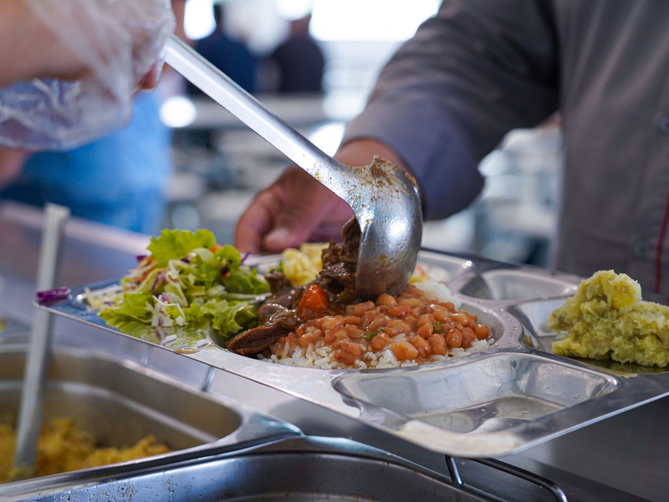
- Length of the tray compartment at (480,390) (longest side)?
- It's 141 millimetres long.
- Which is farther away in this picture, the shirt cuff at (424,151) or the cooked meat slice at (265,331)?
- Probably the shirt cuff.
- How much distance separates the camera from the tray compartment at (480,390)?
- 481 millimetres from the camera.
